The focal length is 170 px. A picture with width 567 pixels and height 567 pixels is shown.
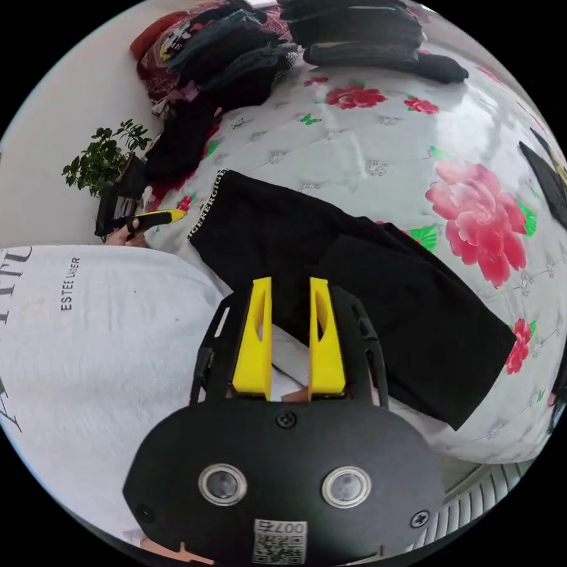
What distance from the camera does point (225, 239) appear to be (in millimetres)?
331

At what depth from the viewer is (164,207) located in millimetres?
536

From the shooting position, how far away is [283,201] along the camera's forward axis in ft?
0.916

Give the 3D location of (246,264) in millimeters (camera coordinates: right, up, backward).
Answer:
(-65, 33, -301)

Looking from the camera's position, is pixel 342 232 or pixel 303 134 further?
pixel 303 134

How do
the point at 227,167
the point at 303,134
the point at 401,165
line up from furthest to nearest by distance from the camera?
the point at 227,167, the point at 303,134, the point at 401,165

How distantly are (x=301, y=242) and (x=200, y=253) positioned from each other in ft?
0.767

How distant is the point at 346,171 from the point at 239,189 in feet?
0.684

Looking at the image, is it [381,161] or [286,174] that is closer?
[381,161]

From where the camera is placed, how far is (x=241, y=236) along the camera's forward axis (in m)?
0.317

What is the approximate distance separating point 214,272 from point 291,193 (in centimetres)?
21.3

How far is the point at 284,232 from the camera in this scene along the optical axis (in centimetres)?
27.6

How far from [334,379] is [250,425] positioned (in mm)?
35

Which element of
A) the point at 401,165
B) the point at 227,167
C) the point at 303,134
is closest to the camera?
the point at 401,165

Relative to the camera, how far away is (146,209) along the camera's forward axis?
0.609m

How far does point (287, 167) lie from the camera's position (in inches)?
12.46

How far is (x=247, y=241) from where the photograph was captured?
30.8cm

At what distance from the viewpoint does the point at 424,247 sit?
187 millimetres

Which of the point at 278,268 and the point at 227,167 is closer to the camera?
the point at 278,268

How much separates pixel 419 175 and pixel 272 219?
0.890ft

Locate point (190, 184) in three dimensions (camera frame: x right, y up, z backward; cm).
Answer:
(-31.0, 33.0, -47.7)

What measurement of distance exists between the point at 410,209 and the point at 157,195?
32.97 inches

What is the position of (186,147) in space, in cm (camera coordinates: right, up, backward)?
(-33.0, 46.6, -43.3)
